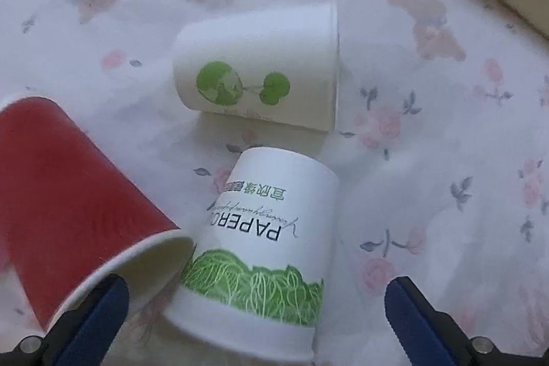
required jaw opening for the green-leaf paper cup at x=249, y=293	55 mm
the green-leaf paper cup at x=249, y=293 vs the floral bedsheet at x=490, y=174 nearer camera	the green-leaf paper cup
